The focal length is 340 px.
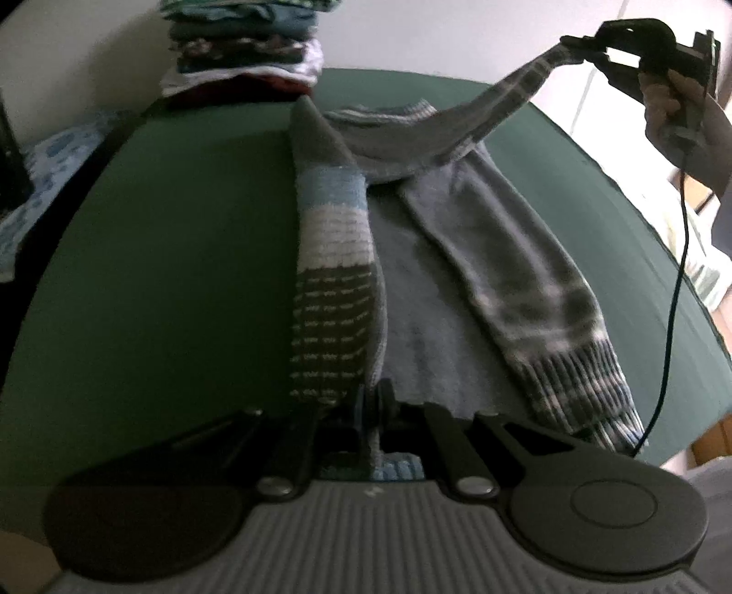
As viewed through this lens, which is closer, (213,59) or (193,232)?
(193,232)

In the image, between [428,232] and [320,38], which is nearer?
[428,232]

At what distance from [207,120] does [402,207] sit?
1.074ft

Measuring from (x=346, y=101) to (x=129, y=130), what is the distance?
52.9 cm

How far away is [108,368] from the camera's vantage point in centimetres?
17.7

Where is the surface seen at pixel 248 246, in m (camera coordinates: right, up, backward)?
(-0.103, 0.046, -0.255)

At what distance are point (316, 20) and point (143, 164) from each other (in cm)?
31.4

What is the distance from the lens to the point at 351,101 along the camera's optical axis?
0.46 m

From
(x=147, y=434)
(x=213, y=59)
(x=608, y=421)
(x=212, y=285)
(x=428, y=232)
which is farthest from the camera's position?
(x=213, y=59)

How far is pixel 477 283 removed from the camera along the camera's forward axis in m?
0.24

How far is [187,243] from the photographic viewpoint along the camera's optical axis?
24.9cm

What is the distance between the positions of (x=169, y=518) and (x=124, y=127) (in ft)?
2.62

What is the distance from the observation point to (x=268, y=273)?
0.792ft

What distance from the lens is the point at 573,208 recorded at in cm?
36.0

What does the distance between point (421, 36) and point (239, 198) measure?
564 mm

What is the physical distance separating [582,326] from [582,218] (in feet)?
0.66

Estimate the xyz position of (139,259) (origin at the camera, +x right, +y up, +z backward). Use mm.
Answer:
(-200, 37, -233)

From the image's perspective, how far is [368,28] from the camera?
1.686ft

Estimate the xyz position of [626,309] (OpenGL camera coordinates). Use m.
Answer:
(0.242, -0.005, -0.269)

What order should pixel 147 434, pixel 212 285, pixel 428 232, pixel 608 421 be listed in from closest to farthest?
pixel 147 434 < pixel 608 421 < pixel 212 285 < pixel 428 232

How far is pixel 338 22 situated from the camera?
0.49 meters

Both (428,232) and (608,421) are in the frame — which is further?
(428,232)

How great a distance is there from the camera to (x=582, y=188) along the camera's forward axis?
0.40 meters
